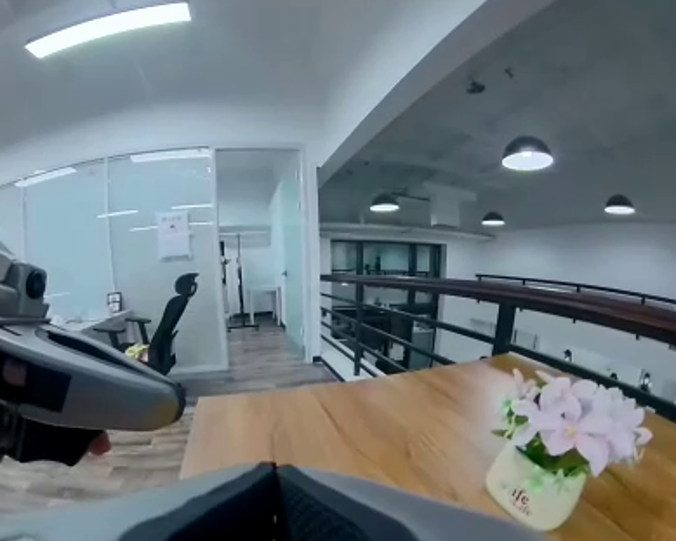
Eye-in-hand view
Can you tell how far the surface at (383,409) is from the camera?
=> Close to 49.1 centimetres.
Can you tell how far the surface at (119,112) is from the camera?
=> Close to 214.5 centimetres.
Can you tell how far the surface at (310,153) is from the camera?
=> Close to 290.1 centimetres.
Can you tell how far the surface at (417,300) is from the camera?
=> Close to 684.3 centimetres.
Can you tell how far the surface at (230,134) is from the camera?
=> Close to 260.1 centimetres.
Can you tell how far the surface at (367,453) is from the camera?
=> Close to 35.2 centimetres.
